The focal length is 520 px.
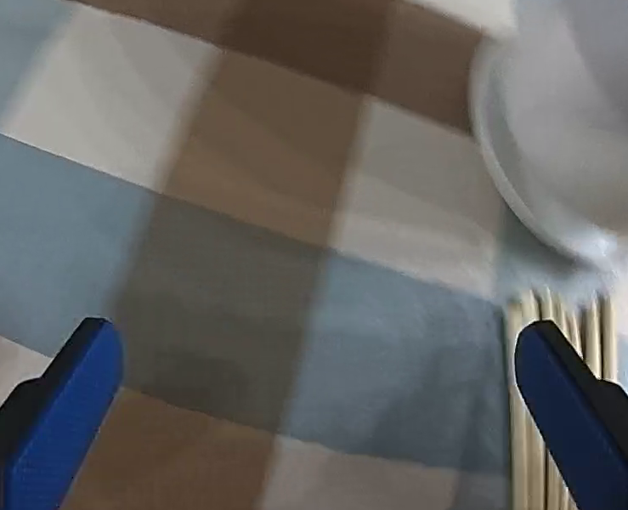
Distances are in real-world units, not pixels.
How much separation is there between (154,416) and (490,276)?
126mm

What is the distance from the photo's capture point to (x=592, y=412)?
0.080 meters

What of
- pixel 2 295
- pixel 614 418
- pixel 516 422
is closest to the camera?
pixel 614 418

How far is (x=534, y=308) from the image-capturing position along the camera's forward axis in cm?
18.6

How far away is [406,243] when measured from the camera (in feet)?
0.601

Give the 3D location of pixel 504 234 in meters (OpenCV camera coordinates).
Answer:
(0.074, -0.007, 0.194)

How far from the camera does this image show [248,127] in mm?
180

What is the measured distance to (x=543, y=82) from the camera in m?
0.151

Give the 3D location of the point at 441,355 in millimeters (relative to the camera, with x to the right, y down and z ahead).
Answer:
(44, 35, 175)

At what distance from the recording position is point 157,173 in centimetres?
16.8

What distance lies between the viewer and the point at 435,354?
6.89 inches

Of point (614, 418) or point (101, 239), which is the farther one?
point (101, 239)

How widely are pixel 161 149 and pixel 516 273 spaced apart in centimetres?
13.8

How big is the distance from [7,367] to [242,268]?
0.274 ft

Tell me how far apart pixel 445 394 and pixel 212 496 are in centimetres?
8.3

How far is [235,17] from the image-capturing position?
7.55 inches

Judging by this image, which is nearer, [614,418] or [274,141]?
[614,418]

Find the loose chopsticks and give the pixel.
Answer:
(529, 469)
